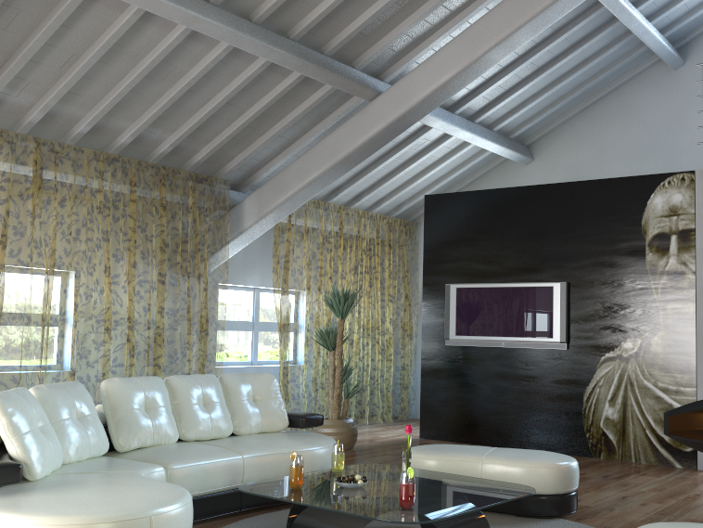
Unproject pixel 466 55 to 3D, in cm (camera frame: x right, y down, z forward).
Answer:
(97, -175, 685)

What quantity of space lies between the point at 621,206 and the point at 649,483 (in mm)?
2593

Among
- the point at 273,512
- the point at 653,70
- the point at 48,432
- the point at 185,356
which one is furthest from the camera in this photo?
the point at 185,356

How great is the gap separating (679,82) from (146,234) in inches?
303

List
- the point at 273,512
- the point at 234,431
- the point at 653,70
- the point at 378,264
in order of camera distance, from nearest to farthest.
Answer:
the point at 273,512 → the point at 234,431 → the point at 653,70 → the point at 378,264

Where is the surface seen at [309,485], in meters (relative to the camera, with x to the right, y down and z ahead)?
(-0.22, 1.14, 4.26)

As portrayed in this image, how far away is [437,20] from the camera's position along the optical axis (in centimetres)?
714

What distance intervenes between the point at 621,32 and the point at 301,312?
321 inches

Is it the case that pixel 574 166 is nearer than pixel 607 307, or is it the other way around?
pixel 607 307

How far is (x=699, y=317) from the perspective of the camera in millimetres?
7056

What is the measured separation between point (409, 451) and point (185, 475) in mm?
1248

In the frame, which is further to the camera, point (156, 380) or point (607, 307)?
point (607, 307)

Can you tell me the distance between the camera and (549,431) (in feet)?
25.6

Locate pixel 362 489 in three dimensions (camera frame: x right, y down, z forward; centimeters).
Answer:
(6, 115, 419)

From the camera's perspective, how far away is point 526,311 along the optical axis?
26.3ft

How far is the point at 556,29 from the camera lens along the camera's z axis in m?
7.91

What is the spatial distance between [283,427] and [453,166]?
5.13m

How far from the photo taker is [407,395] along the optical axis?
892 inches

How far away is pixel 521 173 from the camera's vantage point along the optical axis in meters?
10.1

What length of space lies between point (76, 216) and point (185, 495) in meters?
8.89

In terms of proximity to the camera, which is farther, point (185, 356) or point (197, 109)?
point (185, 356)

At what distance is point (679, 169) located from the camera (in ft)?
29.2

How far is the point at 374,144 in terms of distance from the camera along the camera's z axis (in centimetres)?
755
